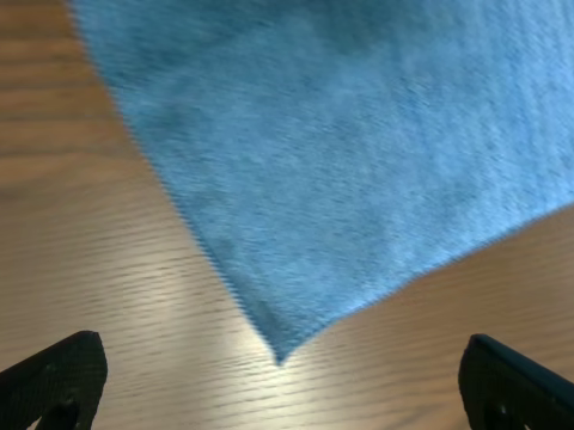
The gripper must shift which way to line up with the blue cloth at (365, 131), left or right? Answer: right
how much further forward from the jaw tips to the blue cloth
Use centimeters. A rough figure will do. Answer: 11 centimetres
How far up or down in the gripper frame must the TCP shift to be aligned with the blue cloth? Use centimeters. A rough figure will do. Answer: 3 centimetres up
